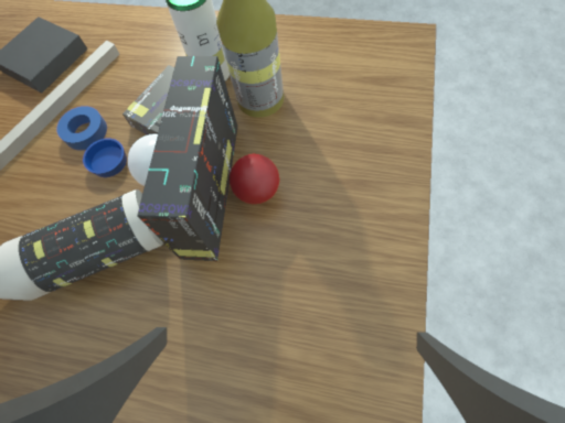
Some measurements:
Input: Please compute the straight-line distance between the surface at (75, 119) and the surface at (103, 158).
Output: 76 mm
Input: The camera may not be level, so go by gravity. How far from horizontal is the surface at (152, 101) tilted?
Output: 0 degrees
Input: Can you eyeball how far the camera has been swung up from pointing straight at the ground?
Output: 25 degrees
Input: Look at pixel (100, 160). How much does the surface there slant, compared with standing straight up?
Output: 90 degrees
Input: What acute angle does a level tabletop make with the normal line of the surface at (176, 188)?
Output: 90 degrees
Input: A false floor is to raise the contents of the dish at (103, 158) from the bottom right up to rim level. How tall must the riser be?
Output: 13 mm
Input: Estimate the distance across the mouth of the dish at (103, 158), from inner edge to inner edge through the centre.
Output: 49 mm
